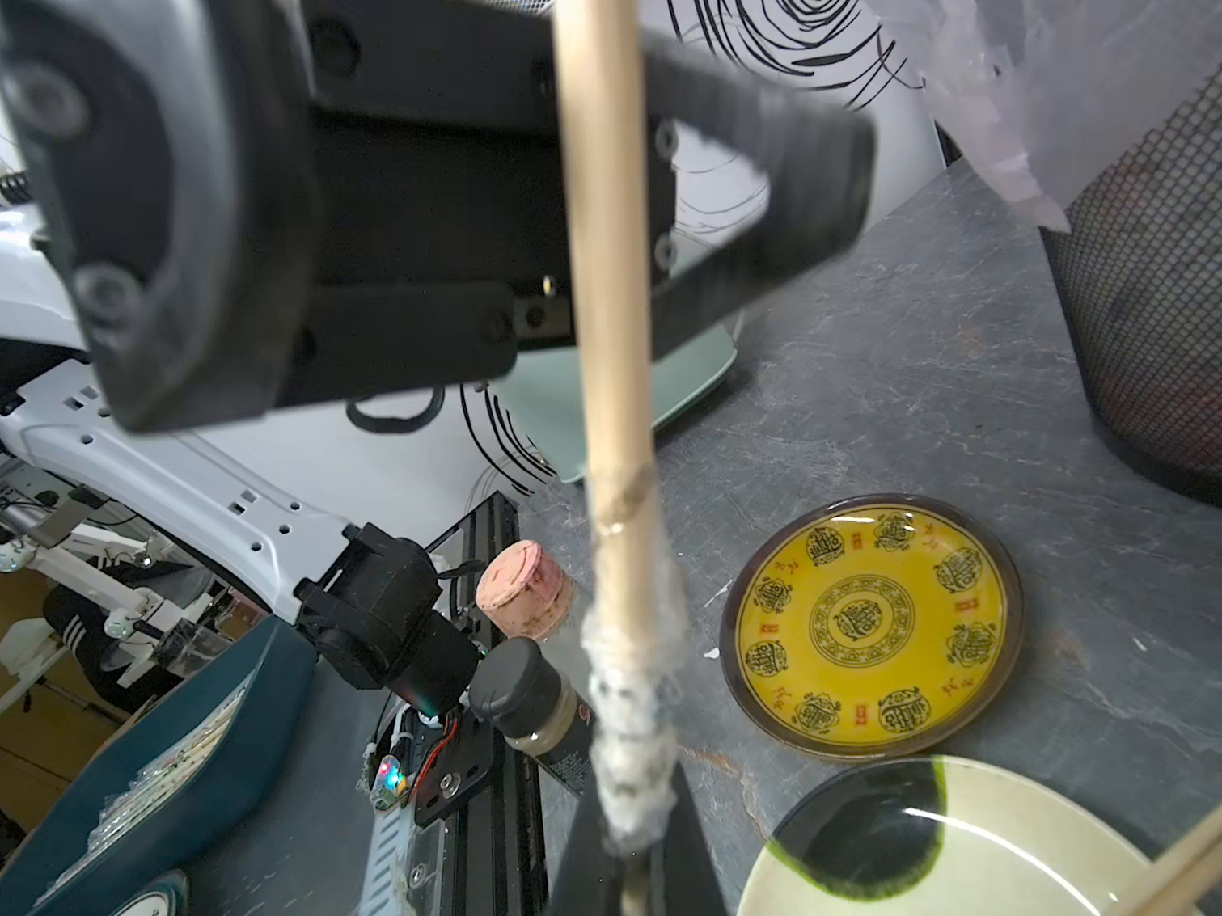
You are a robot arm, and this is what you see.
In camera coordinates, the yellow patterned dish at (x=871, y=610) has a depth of 28.8 centimeters.
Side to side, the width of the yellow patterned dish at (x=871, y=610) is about 14.6 centimeters.
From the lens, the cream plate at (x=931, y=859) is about 20.4 centimeters away.
